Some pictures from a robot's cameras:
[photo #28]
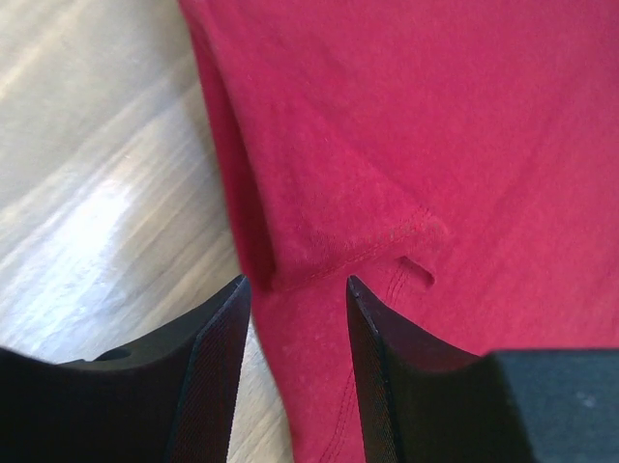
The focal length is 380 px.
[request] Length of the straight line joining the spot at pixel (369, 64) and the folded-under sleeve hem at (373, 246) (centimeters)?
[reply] Around 9.5 cm, point to point.
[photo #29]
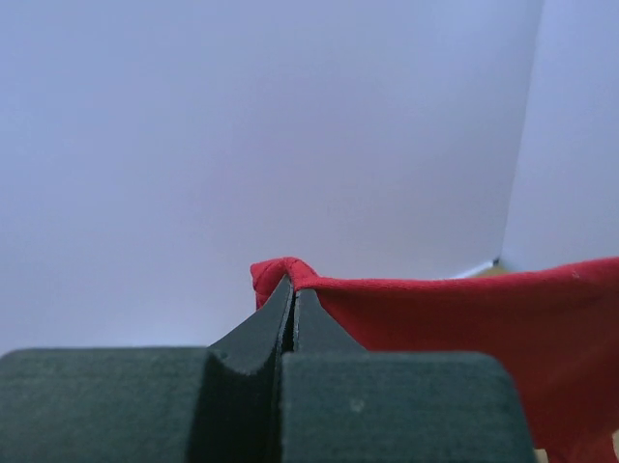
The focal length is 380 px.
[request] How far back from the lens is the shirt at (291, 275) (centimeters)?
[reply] It's about 14.0 cm away.
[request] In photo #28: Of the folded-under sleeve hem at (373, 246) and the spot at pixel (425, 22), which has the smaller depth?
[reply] The closer one is the folded-under sleeve hem at (373, 246).
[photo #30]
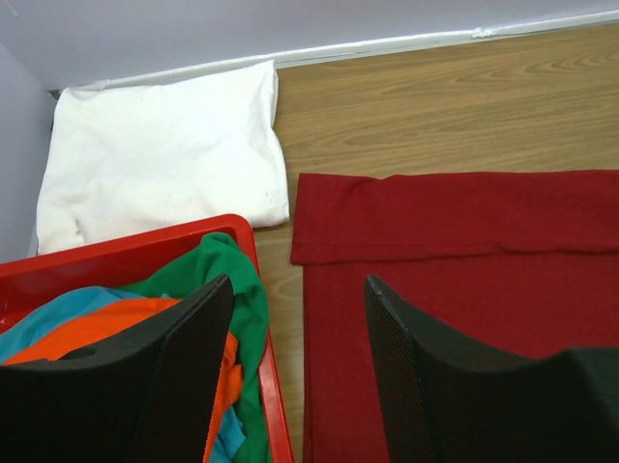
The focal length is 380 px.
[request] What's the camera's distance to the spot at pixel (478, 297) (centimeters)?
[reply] About 36.4 cm from the camera.
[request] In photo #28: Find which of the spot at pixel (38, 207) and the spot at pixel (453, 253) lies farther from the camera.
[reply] The spot at pixel (453, 253) is farther.
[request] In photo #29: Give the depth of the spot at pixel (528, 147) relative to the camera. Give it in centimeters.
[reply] About 92.5 cm from the camera.
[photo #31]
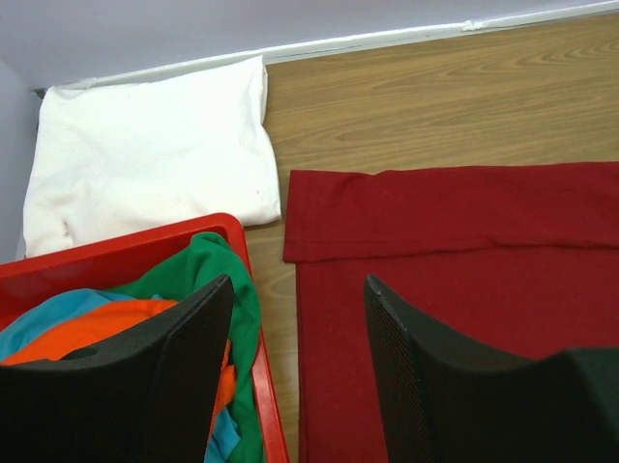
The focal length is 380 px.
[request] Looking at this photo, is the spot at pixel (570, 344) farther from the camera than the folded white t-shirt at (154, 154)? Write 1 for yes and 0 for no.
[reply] 0
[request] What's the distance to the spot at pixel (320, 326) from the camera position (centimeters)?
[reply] Its depth is about 35.8 cm.
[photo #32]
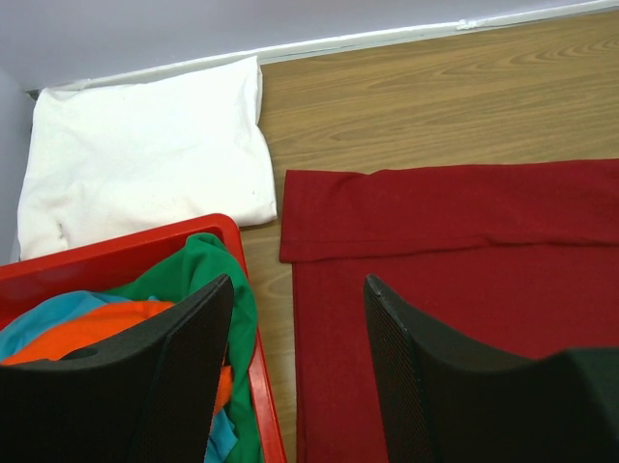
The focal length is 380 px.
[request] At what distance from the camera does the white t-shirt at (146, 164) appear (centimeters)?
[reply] Roughly 41.2 cm.
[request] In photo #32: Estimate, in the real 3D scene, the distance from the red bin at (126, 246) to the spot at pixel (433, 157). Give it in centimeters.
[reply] I get 32.9 cm.
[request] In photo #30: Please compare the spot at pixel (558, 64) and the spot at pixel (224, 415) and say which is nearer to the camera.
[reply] It looks like the spot at pixel (224, 415) is nearer.
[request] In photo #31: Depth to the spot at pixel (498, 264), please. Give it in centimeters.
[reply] 37.3 cm, roughly.
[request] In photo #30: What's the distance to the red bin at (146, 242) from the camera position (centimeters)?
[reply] The camera is 32.3 cm from the red bin at (146, 242).
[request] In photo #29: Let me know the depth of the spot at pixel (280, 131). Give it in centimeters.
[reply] Roughly 66.6 cm from the viewpoint.
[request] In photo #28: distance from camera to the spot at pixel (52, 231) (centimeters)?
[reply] It's 15.4 cm away.
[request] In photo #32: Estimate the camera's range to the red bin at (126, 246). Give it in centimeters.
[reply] Its depth is about 31.6 cm.
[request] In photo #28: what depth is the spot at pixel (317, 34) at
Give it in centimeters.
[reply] Somewhere near 17.9 cm.
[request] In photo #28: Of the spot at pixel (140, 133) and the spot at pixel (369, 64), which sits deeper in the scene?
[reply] The spot at pixel (369, 64) is more distant.
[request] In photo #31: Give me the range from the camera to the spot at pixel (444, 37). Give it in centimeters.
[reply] 51.4 cm, roughly.
